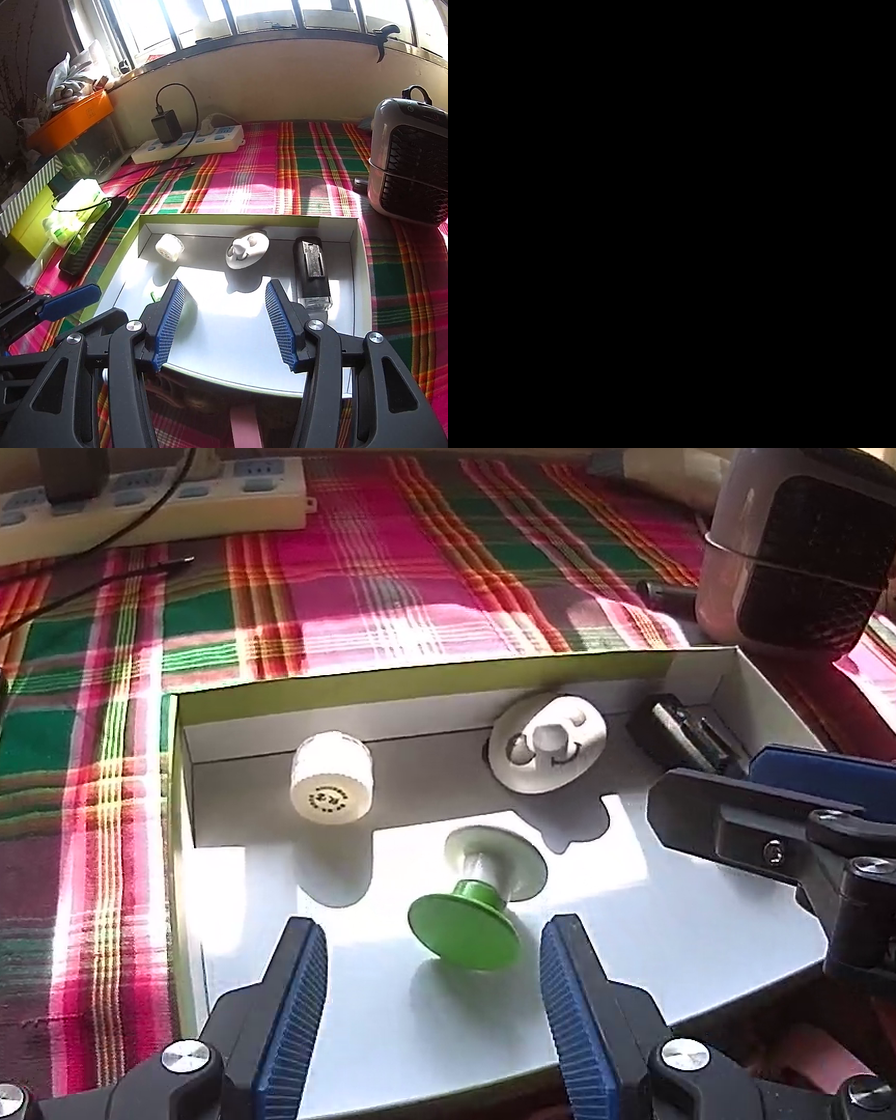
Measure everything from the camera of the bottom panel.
> How distant is the small heater located at (802, 530) from the small white roll located at (329, 775)? Roughly is fine.
263 mm.
> For this photo, is the power strip located at (122, 513) or the small white roll located at (329, 775) closer to the camera?
The small white roll.
> Based on this photo, what's the distance between the shallow white box located at (432, 1030) and the white round hook holder located at (547, 742)? Roughly is fine.
110 mm.
> Let me know the depth of the small heater located at (802, 530). Roughly is fine.
270 mm.
